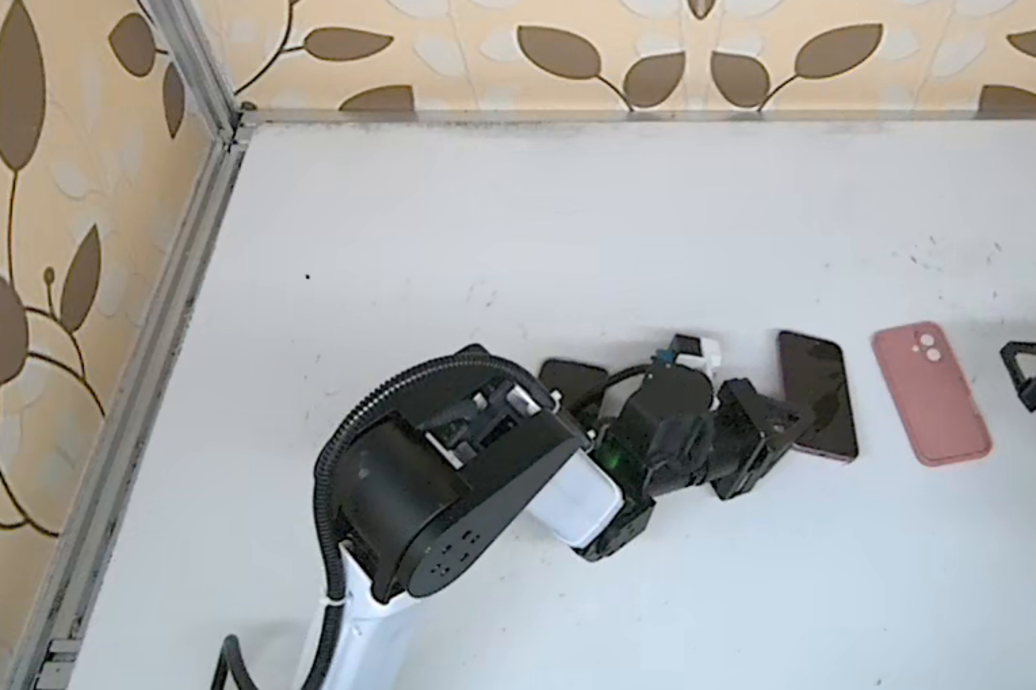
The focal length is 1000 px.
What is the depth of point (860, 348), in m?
1.016
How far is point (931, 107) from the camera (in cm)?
124.9
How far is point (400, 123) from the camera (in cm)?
122.8
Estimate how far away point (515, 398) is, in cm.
61.9
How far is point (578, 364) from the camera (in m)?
0.995
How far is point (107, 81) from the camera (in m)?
1.018
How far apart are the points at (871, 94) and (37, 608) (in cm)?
103.7
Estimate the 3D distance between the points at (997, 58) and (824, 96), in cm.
20.7
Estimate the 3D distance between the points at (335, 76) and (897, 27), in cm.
68.0
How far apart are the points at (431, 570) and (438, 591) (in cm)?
3.6
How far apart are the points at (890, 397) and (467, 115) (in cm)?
61.3
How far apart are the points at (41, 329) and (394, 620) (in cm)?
55.4
